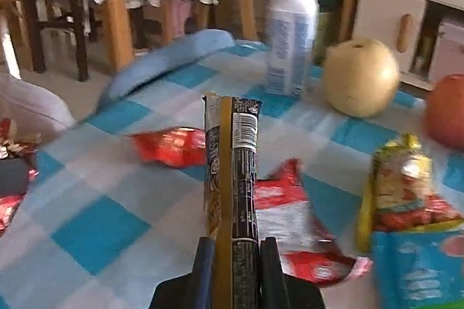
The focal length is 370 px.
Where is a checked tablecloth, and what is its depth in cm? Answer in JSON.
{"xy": [95, 234], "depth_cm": 24.4}
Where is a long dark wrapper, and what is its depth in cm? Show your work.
Pixel: (234, 216)
Edges: (208, 235), (258, 234)
Apparent size = √((258 − 208)² + (235 − 234)²) = 50 px
Physical size ≈ 1.7 cm
Depth = focal length × physical size / apparent size = 370 × 1.7 / 50 = 12.6 cm
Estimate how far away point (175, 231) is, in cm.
25.0
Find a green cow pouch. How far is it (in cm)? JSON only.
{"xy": [452, 276], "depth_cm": 19.1}
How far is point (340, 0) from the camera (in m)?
1.331
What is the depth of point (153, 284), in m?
0.215
